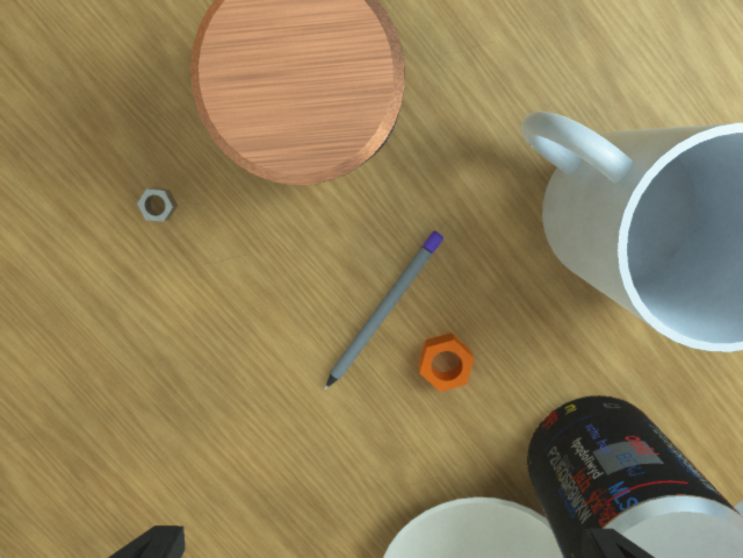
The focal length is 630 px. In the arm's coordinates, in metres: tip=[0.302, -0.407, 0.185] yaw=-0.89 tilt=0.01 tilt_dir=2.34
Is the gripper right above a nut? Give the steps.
Nut: pixel (452, 376)
Spot straight below the gripper: (387, 274)
Gap right in the image ≈ 0.035 m
Gap up in the image ≈ -0.054 m
Image right, in the arm's axes = (cos(yaw), sin(yaw)) = (cos(-0.89), sin(-0.89)) = (0.629, -0.777)
Image up, in the arm's axes = (-sin(yaw), cos(yaw)) = (0.777, 0.629)
Move = gap right · image right + gap up · image up = 0.035 · (0.629, -0.777) + (-0.054) · (0.777, 0.629) = (-0.020, -0.061) m
Target = tip + move = (0.302, -0.407) + (-0.020, -0.061) = (0.282, -0.468) m
Length of the move = √((-0.020)² + (-0.061)²) = 0.064 m
Lined up (within 0.02 m)? 0.064 ≥ 0.02, so no
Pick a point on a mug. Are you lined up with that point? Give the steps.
Mug: pixel (665, 227)
Spot straight below the gripper: (387, 274)
Gap right in the image ≈ 0.143 m
Gap up in the image ≈ 0.026 m
Image right, in the arm's axes = (cos(yaw), sin(yaw)) = (cos(-0.89), sin(-0.89)) = (0.629, -0.777)
Image up, in the arm's axes = (-sin(yaw), cos(yaw)) = (0.777, 0.629)
Move = gap right · image right + gap up · image up = 0.143 · (0.629, -0.777) + 0.026 · (0.777, 0.629) = (0.110, -0.095) m
Target = tip + move = (0.302, -0.407) + (0.110, -0.095) = (0.412, -0.502) m
Length of the move = √(0.110² + (-0.095)²) = 0.145 m
Lined up (within 0.02 m)? 0.145 ≥ 0.02, so no
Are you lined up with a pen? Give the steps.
Pen: pixel (384, 307)
Spot straight below the gripper: (387, 274)
Gap right in the image ≈ -0.002 m
Gap up in the image ≈ -0.017 m
Image right, in the arm's axes = (cos(yaw), sin(yaw)) = (cos(-0.89), sin(-0.89)) = (0.629, -0.777)
Image up, in the arm's axes = (-sin(yaw), cos(yaw)) = (0.777, 0.629)
Move = gap right · image right + gap up · image up = -0.002 · (0.629, -0.777) + (-0.017) · (0.777, 0.629) = (-0.014, -0.009) m
Target = tip + move = (0.302, -0.407) + (-0.014, -0.009) = (0.288, -0.416) m
Length of the move = √((-0.014)² + (-0.009)²) = 0.017 m
Lined up (within 0.02 m)? 0.017 < 0.02, so yes
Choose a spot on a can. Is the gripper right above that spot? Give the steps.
Can: pixel (297, 85)
Spot straight below the gripper: (387, 274)
Gap right in the image ≈ -0.030 m
Gap up in the image ≈ 0.087 m
Image right, in the arm's axes = (cos(yaw), sin(yaw)) = (cos(-0.89), sin(-0.89)) = (0.629, -0.777)
Image up, in the arm's axes = (-sin(yaw), cos(yaw)) = (0.777, 0.629)
Move = gap right · image right + gap up · image up = -0.030 · (0.629, -0.777) + 0.087 · (0.777, 0.629) = (0.049, 0.078) m
Target = tip + move = (0.302, -0.407) + (0.049, 0.078) = (0.351, -0.329) m
Length of the move = √(0.049² + 0.078²) = 0.092 m
Lined up (within 0.02 m)? 0.092 ≥ 0.02, so no
